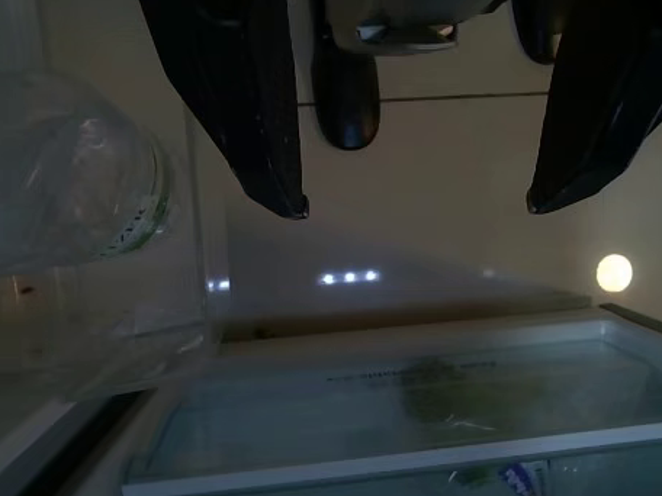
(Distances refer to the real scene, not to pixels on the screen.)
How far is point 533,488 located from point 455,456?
0.18 m

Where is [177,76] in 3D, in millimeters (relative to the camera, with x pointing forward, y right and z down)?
(76, -20, -22)

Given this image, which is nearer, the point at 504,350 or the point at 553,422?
the point at 553,422

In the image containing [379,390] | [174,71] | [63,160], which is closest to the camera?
[174,71]

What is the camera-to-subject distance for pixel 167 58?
74 mm

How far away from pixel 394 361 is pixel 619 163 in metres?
0.53

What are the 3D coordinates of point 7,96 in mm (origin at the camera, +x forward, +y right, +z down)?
(157, -85, -40)

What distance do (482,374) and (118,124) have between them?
43.6cm

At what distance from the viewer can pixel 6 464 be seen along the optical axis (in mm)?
185

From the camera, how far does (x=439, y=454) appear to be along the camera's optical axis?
1.230 ft

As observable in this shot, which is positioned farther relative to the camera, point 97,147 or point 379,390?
point 379,390

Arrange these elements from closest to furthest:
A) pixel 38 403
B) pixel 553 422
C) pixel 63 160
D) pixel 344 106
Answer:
1. pixel 63 160
2. pixel 38 403
3. pixel 553 422
4. pixel 344 106

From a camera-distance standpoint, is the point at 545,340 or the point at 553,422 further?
the point at 545,340

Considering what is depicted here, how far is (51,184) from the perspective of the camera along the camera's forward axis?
0.16 m

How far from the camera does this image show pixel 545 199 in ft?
0.34

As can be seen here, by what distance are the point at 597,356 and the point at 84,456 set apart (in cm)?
47.4

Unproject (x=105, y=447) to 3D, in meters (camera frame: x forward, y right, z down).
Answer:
(0.377, -0.147, 0.131)

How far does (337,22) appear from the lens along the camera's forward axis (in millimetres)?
415

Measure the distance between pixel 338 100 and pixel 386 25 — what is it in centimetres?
32.1

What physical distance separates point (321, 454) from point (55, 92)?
0.29 meters

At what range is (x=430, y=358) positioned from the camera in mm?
592

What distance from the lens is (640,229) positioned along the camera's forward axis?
0.68m

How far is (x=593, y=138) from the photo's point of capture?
0.08 metres
